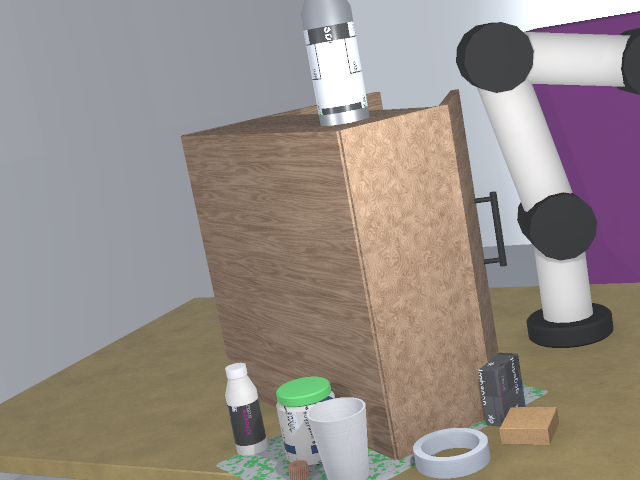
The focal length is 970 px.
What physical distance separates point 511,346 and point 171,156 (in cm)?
337.0

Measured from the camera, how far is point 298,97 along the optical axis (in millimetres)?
5878

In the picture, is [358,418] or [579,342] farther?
[579,342]

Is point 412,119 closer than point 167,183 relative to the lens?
Yes

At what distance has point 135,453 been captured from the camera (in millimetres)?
1487

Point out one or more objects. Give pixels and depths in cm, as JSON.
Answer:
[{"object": "box", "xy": [529, 426], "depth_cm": 127.1}]

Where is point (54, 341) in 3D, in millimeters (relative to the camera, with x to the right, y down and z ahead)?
(-1106, 423, 4053)

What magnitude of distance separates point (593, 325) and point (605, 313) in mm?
49

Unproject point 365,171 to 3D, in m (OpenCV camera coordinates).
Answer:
(0.058, -0.087, 1.232)

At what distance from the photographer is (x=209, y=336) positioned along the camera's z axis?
2.036 meters

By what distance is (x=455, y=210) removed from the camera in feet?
4.331

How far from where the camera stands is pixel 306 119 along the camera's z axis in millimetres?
1471

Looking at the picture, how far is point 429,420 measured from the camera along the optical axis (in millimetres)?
1320

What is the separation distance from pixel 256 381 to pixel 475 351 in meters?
0.417

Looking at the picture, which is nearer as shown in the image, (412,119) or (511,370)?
(412,119)

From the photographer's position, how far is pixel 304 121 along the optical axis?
1.442m

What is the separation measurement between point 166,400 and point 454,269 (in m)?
0.632

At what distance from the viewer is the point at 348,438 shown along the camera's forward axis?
4.031 feet
